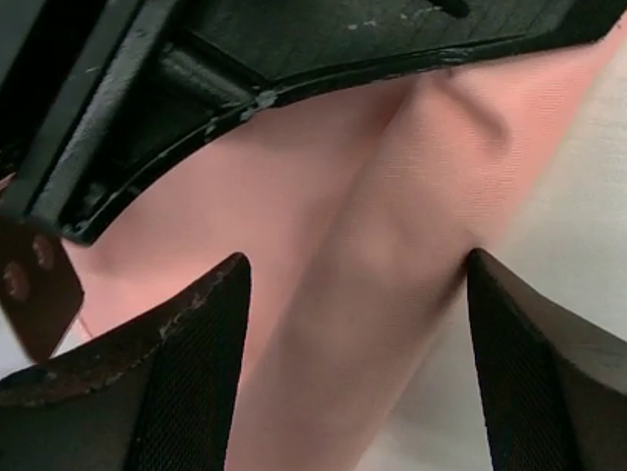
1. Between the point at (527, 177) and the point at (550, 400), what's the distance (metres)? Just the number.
0.079
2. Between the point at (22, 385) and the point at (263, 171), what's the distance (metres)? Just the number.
0.120
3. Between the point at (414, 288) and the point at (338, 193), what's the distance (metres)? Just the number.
0.037
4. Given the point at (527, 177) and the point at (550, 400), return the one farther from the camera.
point at (527, 177)
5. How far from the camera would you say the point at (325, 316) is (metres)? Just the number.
0.172
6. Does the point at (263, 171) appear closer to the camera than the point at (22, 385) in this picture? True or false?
false
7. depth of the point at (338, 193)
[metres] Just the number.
0.178
